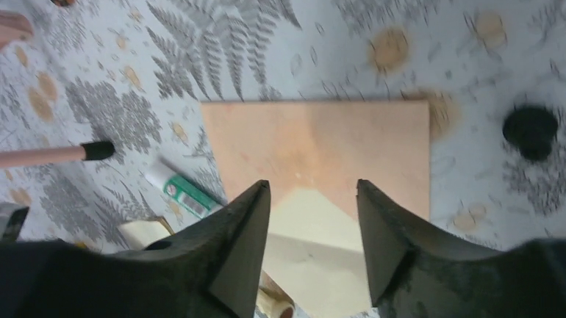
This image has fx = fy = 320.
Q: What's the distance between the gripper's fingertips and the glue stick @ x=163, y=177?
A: Approximately 19.1 centimeters
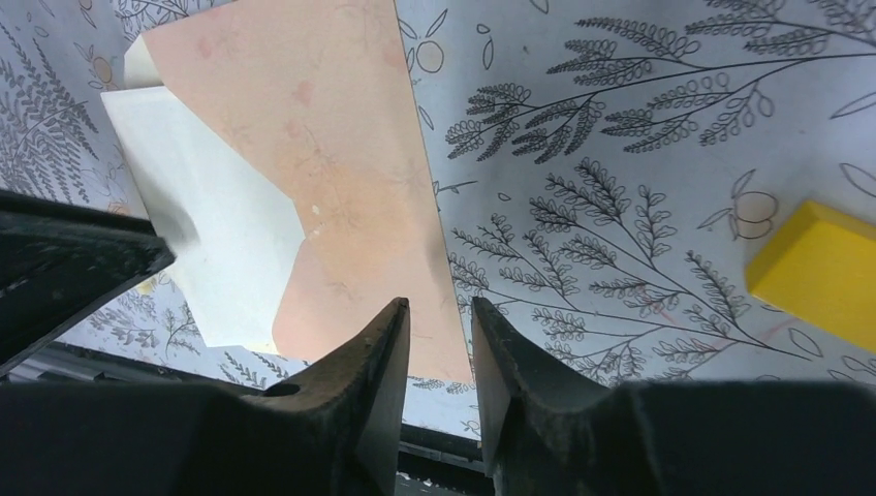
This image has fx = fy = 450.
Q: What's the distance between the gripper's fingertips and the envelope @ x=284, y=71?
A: Approximately 10.0 centimeters
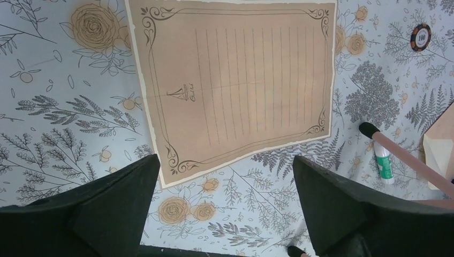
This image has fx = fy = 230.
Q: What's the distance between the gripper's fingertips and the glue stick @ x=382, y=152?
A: Approximately 33.2 centimeters
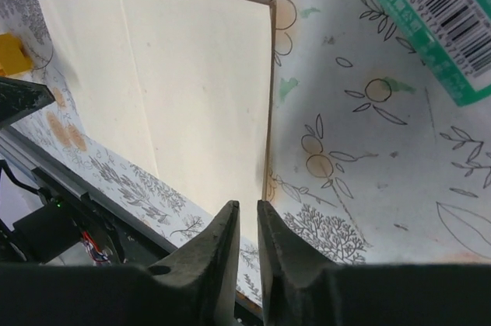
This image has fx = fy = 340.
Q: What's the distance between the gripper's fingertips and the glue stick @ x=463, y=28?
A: Approximately 10.3 centimeters
